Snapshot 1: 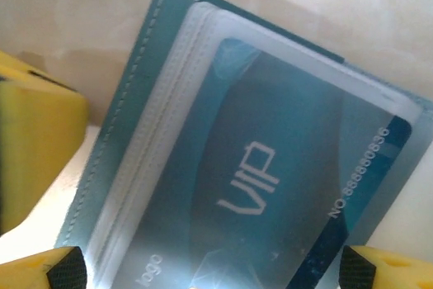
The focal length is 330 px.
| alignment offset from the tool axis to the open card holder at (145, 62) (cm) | 2 left, 5 up |
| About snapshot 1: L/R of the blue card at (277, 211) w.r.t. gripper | right |
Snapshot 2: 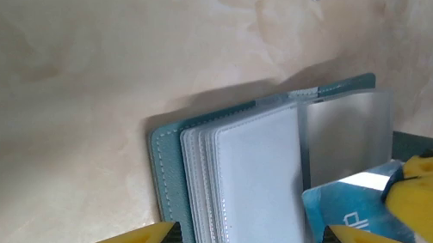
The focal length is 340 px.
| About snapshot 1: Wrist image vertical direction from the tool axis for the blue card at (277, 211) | up |
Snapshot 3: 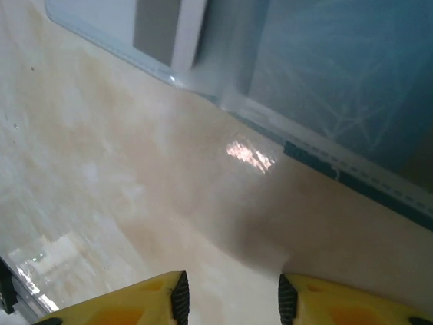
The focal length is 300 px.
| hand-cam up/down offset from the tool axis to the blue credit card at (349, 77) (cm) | 6 up |
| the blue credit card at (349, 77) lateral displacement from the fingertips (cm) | 2 right |
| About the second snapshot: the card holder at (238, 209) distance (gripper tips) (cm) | 6 |
